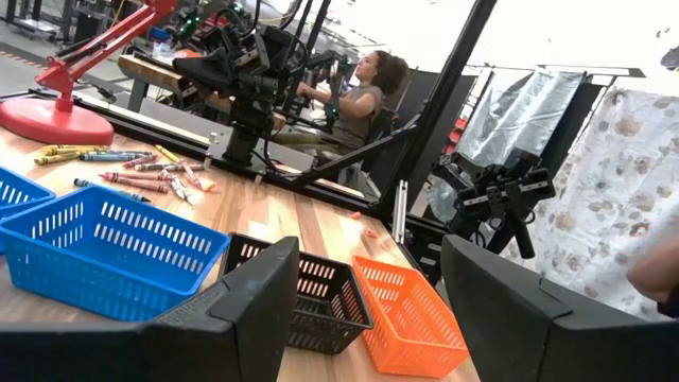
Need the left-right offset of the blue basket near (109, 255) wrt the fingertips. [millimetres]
About 252 millimetres to the left.

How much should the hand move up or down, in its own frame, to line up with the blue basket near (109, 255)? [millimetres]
Shift 125 millimetres down.

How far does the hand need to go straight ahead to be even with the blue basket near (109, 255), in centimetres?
21.3 centimetres ahead.

